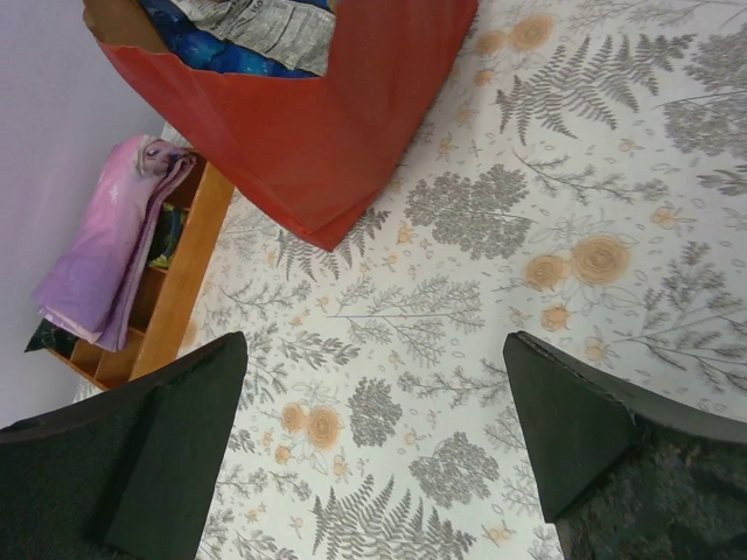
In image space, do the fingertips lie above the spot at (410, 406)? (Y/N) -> Y.
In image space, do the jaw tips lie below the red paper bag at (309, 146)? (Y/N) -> Y.
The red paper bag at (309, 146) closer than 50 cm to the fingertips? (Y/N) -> Y.
